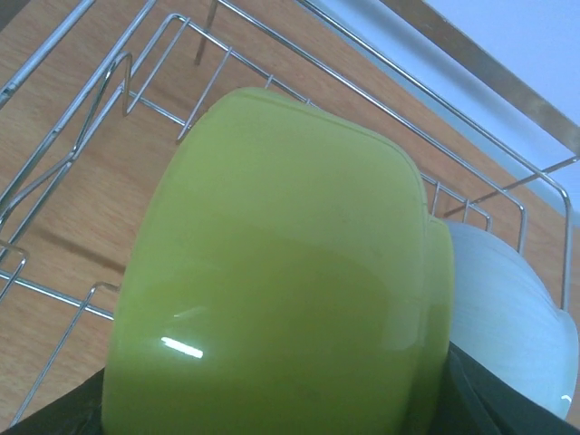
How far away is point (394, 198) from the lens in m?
0.069

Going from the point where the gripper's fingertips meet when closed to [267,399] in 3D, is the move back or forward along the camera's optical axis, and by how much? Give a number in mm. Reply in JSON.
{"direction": "back", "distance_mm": 39}

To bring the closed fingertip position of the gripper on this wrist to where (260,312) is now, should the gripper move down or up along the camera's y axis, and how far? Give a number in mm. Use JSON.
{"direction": "up", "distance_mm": 18}

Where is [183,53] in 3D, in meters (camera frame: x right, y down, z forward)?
(-0.071, -0.110, 0.241)

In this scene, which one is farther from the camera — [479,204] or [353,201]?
[479,204]

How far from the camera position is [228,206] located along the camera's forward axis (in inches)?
2.41

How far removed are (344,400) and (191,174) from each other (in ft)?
0.148

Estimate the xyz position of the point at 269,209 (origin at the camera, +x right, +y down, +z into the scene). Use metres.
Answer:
(-0.003, -0.001, 0.062)

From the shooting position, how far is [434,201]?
0.294m

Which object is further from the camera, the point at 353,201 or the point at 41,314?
the point at 41,314

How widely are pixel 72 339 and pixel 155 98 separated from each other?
149 millimetres

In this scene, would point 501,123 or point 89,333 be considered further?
point 501,123

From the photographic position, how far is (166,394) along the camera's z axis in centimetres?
5.5

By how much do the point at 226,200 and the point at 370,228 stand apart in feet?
0.086

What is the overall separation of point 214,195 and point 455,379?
5.5 cm

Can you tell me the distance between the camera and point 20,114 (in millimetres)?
196

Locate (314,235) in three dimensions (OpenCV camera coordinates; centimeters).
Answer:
(0.5, 0.3, 6.2)

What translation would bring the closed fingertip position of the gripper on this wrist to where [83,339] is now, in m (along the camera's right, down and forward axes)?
(-0.108, 0.032, 0.090)

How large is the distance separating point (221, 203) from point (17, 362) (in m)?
0.181

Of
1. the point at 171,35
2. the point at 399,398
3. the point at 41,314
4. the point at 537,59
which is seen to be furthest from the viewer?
the point at 537,59

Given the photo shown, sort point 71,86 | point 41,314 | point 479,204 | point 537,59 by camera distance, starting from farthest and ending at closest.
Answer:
point 479,204 → point 537,59 → point 71,86 → point 41,314

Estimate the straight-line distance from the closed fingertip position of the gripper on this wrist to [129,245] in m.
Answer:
0.143

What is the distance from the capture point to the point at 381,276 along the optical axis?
0.062 meters

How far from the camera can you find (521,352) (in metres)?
0.112

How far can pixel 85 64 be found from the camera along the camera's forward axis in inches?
8.45

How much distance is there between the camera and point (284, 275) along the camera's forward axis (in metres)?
0.059

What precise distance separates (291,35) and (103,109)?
0.154m
